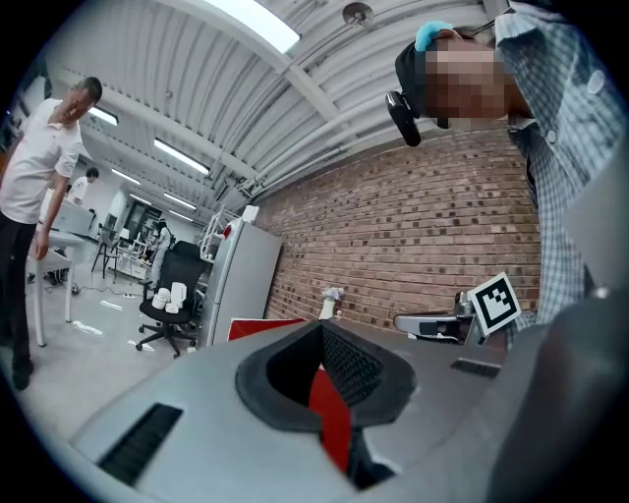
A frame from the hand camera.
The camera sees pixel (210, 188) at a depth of 3333 mm.
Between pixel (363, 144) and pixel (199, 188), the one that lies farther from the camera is pixel (199, 188).
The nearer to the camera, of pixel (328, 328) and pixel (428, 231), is pixel (328, 328).
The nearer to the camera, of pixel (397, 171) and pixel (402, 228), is pixel (402, 228).
